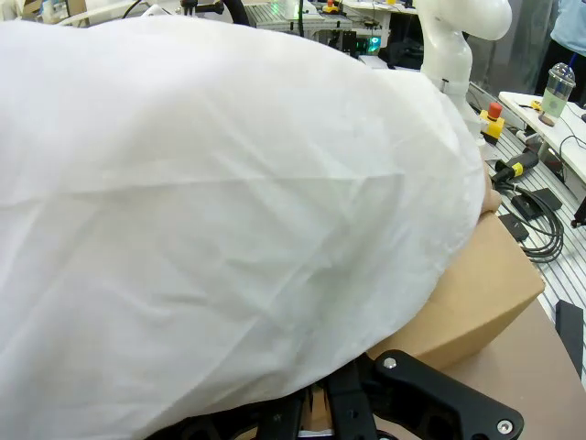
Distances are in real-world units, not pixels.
straight-line distance the spot at pixel column 347, row 408 to the spot at pixel column 86, row 22 - 366.4cm
the spot at pixel column 347, row 408 depth estimate - 7.8cm
the spot at pixel column 552, row 197 z distance from camera - 60.0cm
the spot at pixel column 472, row 418 range from camera - 6.4cm
depth of the spot at pixel column 175, row 219 - 6.1cm
depth reading for the spot at pixel column 429, row 51 - 58.8cm
